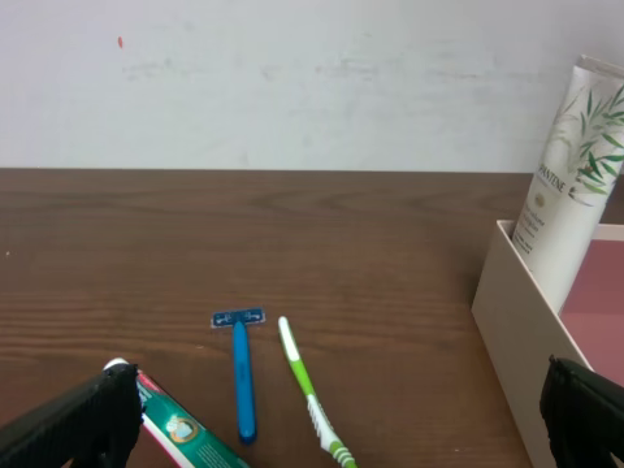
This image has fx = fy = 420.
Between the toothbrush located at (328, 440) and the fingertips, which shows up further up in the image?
the fingertips

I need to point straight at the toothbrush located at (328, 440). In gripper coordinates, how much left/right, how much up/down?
left 0.3 centimeters, down 14.8 centimeters

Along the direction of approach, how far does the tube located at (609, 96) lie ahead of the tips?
16.8 centimeters

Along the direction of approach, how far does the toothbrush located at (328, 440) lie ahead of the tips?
10.1 centimeters

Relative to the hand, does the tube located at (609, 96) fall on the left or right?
right

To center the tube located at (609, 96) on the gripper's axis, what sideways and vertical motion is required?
right 15.1 centimeters, up 3.9 centimeters

